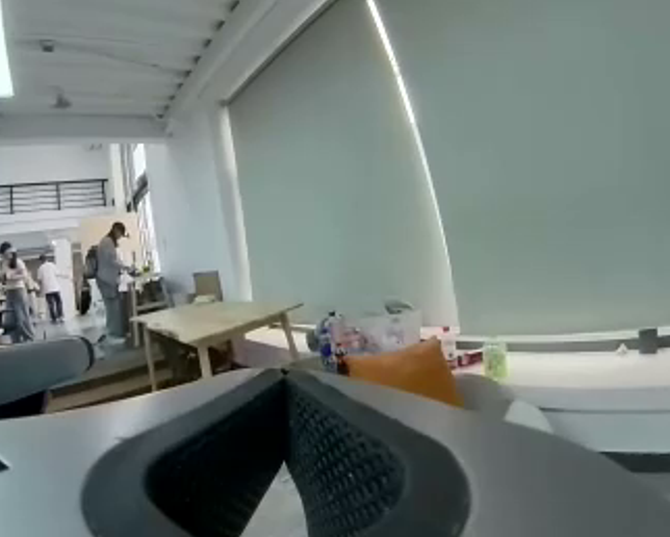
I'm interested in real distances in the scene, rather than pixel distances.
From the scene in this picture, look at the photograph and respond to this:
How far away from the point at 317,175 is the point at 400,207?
2.099 feet

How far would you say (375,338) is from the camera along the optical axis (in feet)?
5.908

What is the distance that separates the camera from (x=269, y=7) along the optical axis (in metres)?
1.644

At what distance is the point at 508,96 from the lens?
1.141m

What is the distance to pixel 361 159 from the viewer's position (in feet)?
5.817

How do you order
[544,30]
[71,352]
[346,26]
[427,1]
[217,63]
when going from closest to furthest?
[71,352] < [544,30] < [427,1] < [346,26] < [217,63]

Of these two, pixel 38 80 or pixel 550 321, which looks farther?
pixel 38 80

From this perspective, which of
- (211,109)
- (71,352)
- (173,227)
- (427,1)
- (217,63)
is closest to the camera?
(71,352)

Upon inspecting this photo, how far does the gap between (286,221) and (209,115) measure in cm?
133.0

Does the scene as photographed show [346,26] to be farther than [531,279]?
Yes

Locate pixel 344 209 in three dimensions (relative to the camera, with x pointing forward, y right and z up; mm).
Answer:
(1946, 63, 368)

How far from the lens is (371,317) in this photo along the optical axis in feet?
5.992

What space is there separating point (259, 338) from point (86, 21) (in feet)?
9.259

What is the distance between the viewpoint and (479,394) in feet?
3.976

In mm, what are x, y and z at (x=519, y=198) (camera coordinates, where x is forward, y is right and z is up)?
(1233, 777, 267)

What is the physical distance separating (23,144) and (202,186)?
2026 millimetres

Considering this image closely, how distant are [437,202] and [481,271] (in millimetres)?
377

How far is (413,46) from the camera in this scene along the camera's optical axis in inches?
52.67

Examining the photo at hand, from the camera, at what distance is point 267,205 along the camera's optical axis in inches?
95.93

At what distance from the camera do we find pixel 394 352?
4.047 ft

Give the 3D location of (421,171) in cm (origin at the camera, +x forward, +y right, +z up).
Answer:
(156.3, 45.4, 48.5)

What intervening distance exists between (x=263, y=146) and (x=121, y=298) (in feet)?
8.094

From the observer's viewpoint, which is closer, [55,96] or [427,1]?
[427,1]
